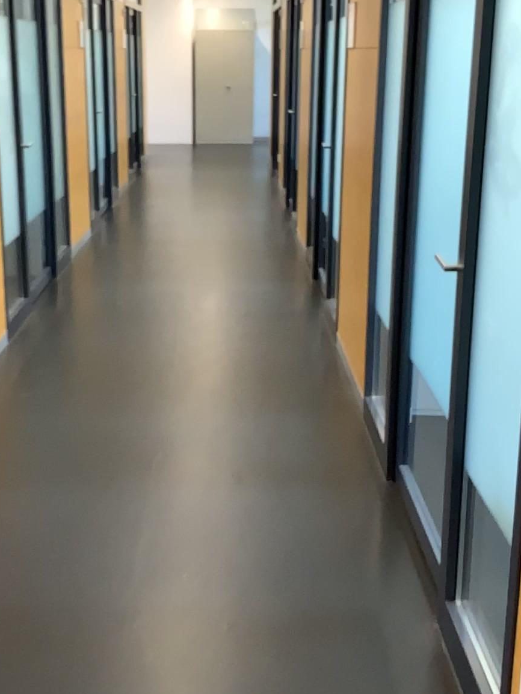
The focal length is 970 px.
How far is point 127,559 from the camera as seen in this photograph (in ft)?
10.1

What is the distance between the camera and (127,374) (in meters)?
4.73

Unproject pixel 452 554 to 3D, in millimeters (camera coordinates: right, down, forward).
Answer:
(501, 540, 2594)

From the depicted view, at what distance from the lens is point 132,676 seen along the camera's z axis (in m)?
2.52

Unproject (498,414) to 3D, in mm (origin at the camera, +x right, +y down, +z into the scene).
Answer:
(519, 146, 2153)

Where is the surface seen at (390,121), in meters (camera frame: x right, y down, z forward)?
(0.51, -0.90, 3.81)

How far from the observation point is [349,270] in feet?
14.6

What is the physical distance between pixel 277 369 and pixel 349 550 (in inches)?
69.5

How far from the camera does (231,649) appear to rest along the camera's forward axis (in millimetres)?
2639

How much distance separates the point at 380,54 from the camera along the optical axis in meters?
3.82

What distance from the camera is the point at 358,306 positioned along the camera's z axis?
431cm

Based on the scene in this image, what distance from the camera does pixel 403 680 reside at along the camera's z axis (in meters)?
2.54

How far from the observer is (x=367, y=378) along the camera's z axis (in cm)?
422

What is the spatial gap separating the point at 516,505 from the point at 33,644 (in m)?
1.39
